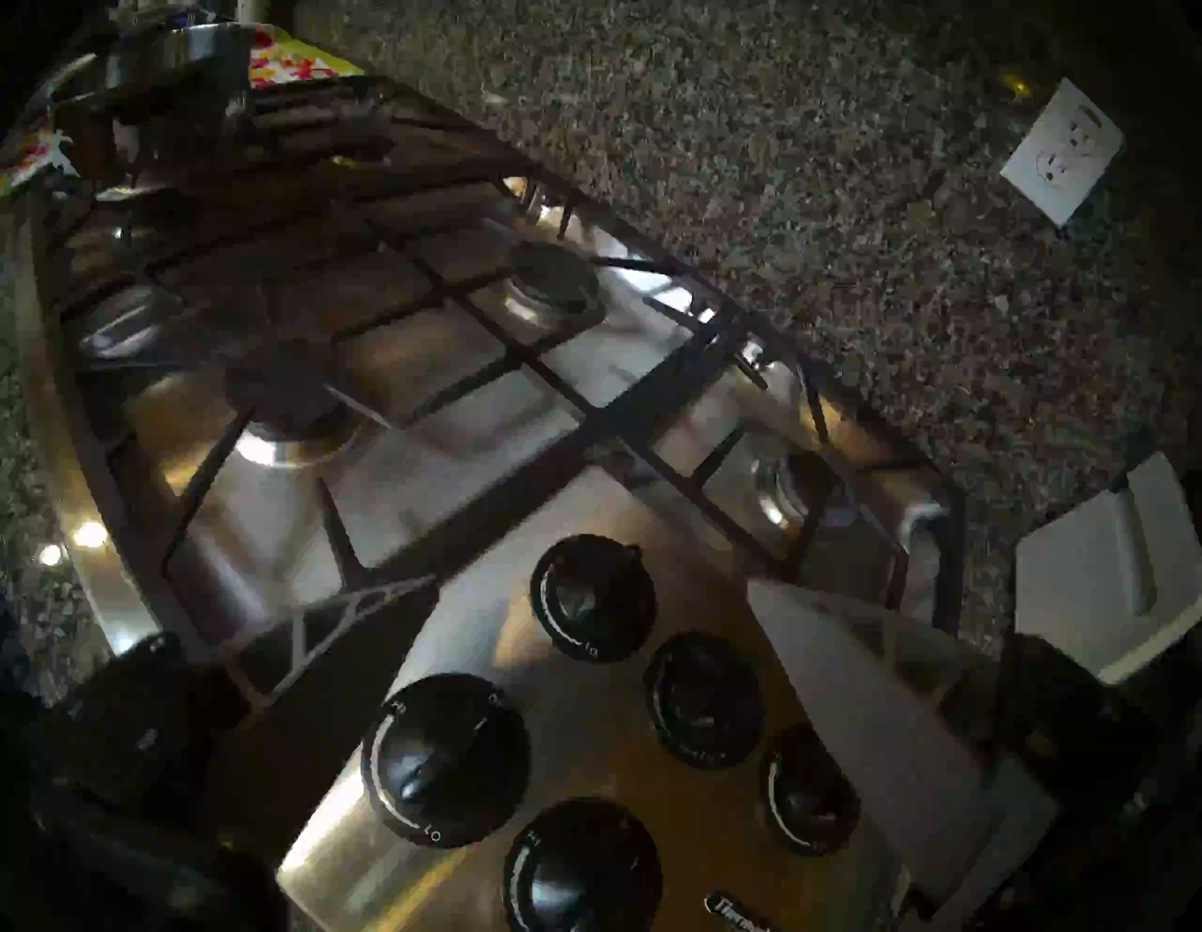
<question>Jaw opening for the black knob at pixel x=449, y=757?</question>
<answer>0.069 m</answer>
<question>Work out how far the black knob at pixel x=449, y=757 is from the camera's viewpoint.</question>
<answer>0.171 m</answer>
